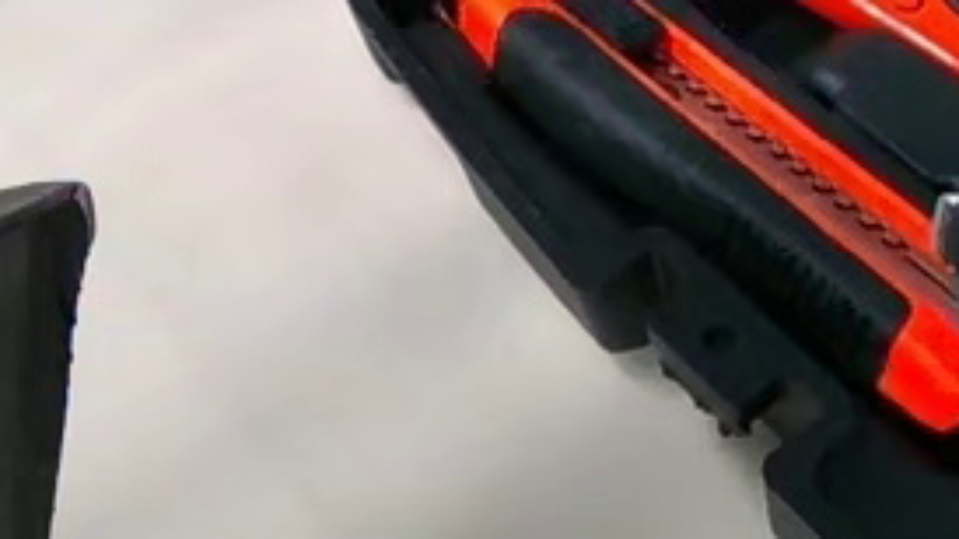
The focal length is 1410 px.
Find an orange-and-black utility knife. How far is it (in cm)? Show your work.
Position in the image: (638, 99)
Opposite edges: (676, 226), (780, 103)
Size in the image = √((780 - 676)² + (226 - 103)²) = 161 px
Physical size ≈ 2.6 cm
Depth = focal length · physical size / size in the image = 1410 · 2.6 / 161 = 22.8 cm
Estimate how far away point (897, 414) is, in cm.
19.1
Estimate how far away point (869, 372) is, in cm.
19.1
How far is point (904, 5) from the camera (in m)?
0.23
